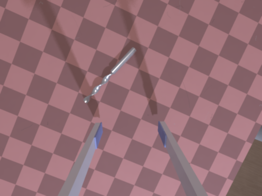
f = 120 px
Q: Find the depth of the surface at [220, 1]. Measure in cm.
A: About 14.9 cm.
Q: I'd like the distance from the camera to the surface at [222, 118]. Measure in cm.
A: About 15.9 cm.
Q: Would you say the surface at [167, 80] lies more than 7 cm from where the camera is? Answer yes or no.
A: Yes.
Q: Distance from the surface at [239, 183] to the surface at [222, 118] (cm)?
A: About 124.4 cm.
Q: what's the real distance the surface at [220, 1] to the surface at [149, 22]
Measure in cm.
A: About 9.0 cm.
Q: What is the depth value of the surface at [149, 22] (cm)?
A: About 14.8 cm.
